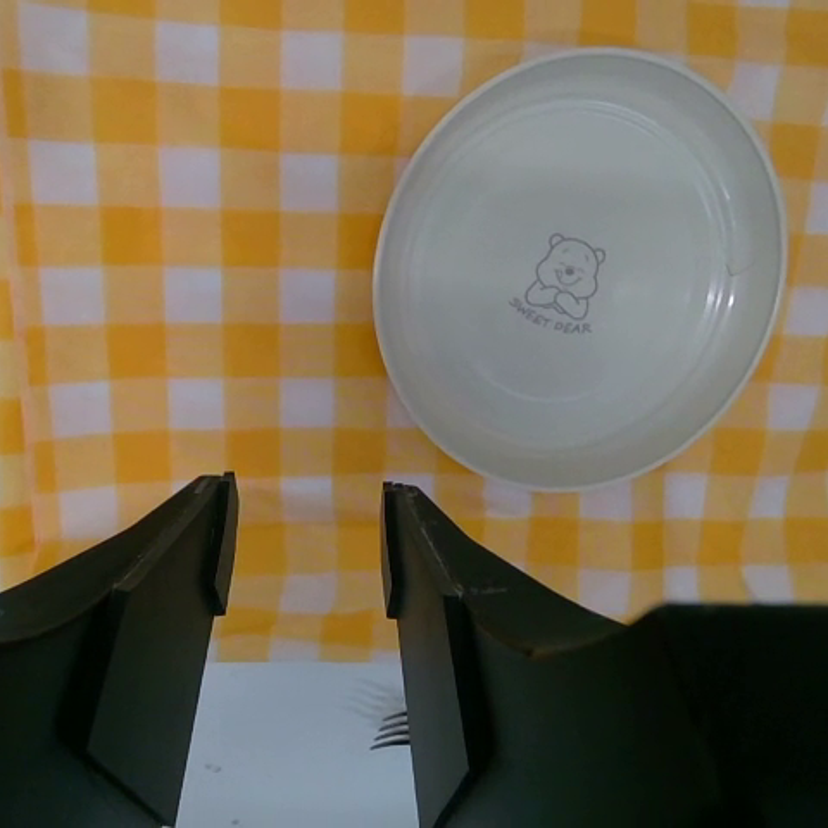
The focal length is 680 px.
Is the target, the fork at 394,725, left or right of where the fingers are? right
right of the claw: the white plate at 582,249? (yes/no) yes
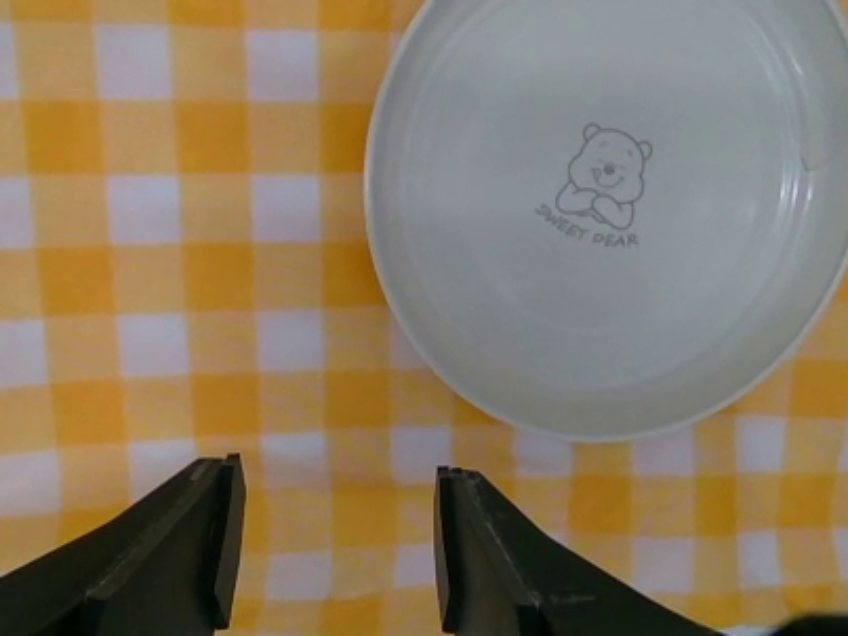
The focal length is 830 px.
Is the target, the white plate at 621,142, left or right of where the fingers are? right
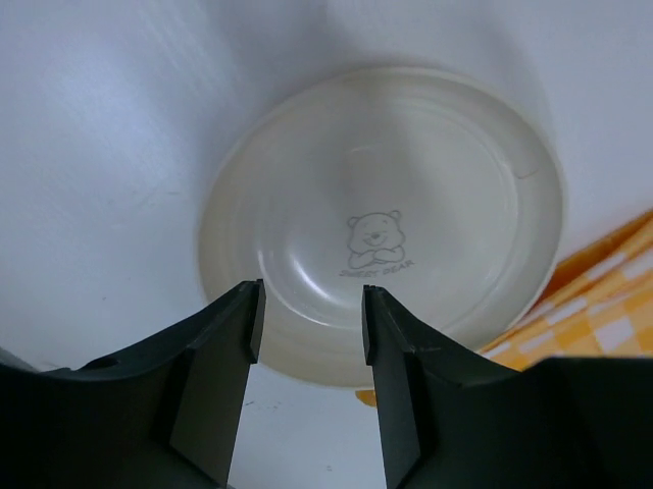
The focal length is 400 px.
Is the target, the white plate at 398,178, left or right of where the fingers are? right
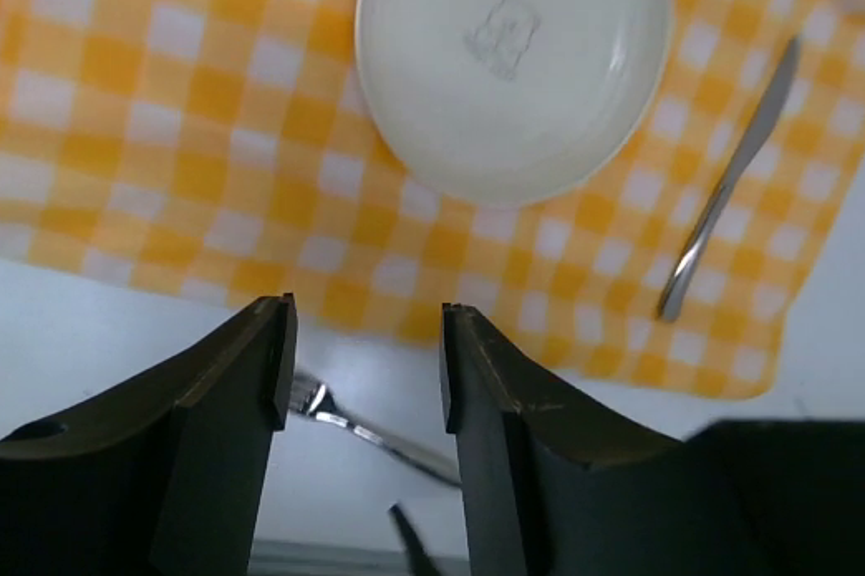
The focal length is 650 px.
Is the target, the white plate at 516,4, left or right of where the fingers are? right
